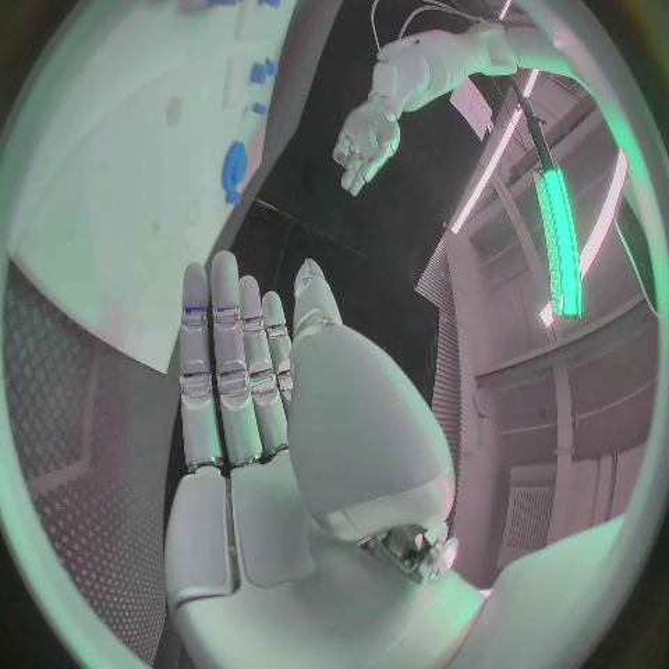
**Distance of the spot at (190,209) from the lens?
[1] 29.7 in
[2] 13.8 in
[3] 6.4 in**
3

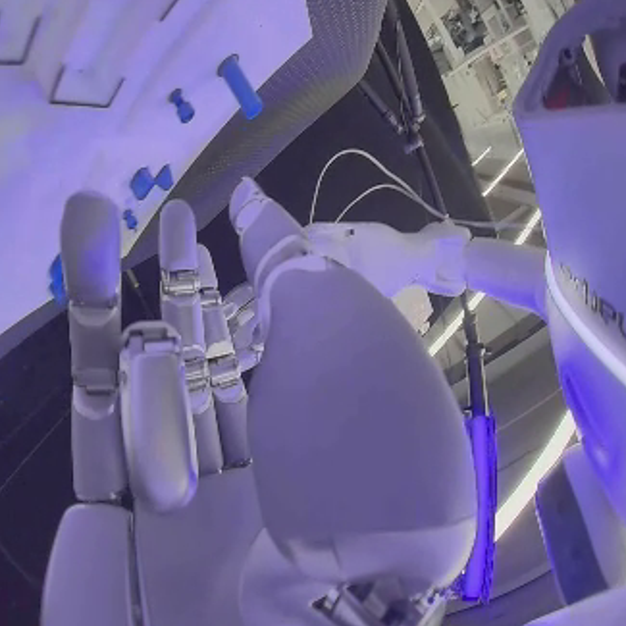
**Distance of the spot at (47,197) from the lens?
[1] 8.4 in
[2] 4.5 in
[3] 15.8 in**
2

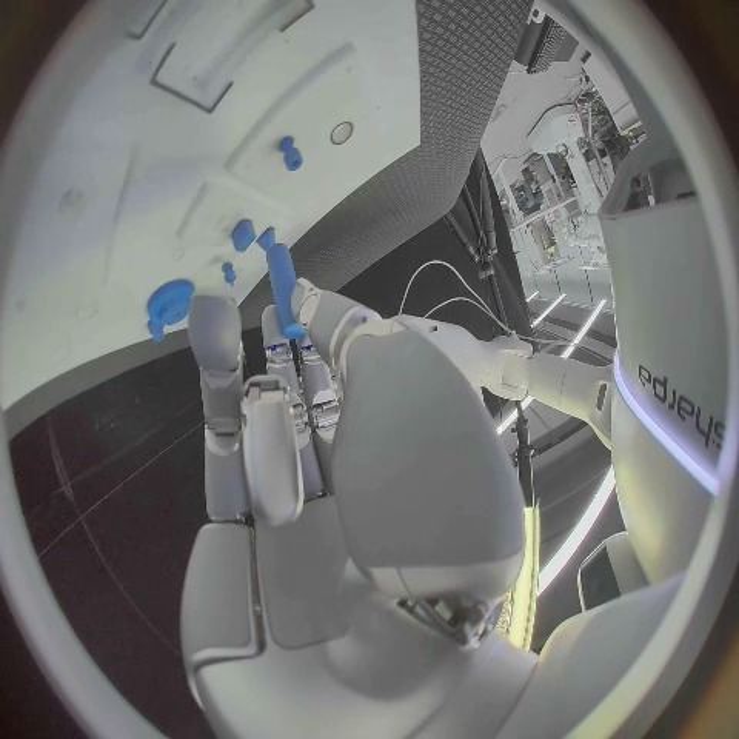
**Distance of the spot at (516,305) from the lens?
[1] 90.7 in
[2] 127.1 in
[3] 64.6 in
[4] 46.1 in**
4

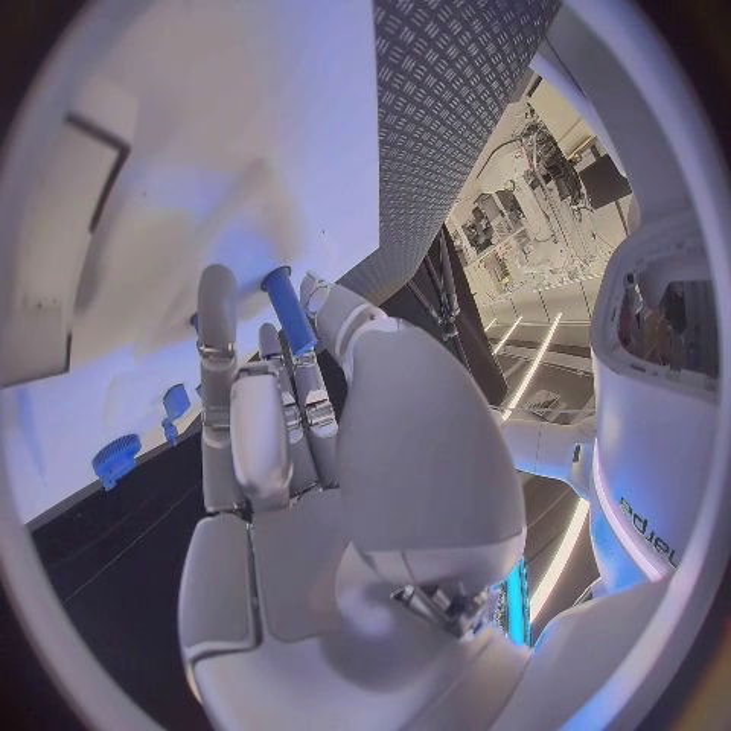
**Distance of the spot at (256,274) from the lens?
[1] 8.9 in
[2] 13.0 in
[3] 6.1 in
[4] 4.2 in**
4

